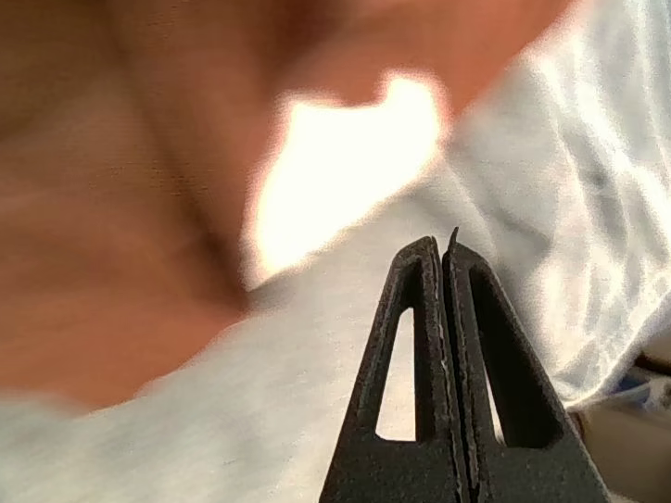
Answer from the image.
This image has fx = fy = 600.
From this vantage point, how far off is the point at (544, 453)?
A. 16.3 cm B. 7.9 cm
B
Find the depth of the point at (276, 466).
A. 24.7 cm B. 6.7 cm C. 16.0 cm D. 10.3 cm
A
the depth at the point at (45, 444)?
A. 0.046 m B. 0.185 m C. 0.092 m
B
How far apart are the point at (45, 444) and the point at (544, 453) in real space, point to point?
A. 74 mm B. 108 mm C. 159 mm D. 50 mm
C
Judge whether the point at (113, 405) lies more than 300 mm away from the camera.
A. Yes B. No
B
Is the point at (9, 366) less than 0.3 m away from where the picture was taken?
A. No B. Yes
B
